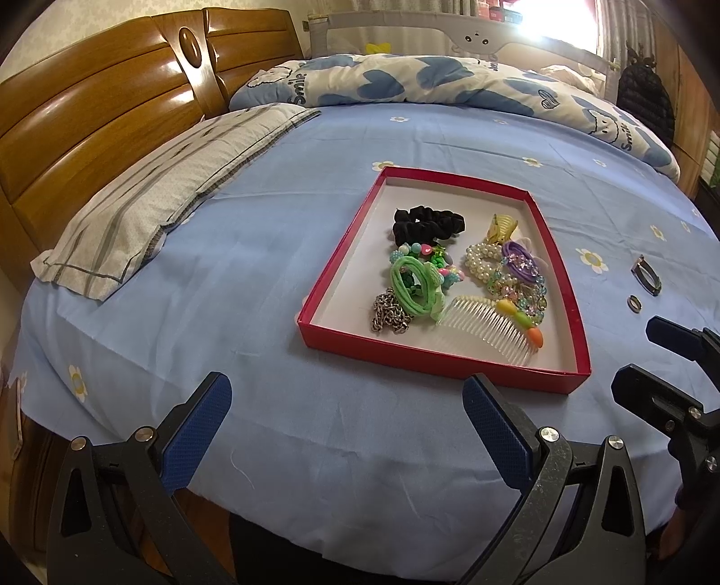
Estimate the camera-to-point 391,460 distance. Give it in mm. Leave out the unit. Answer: 144
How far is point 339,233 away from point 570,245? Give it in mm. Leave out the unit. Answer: 294
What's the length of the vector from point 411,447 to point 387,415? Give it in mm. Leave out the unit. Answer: 26
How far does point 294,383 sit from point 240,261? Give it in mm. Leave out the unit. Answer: 159
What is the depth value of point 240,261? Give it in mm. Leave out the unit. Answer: 281
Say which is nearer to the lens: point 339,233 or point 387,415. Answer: point 387,415
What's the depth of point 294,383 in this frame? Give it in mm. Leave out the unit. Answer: 183
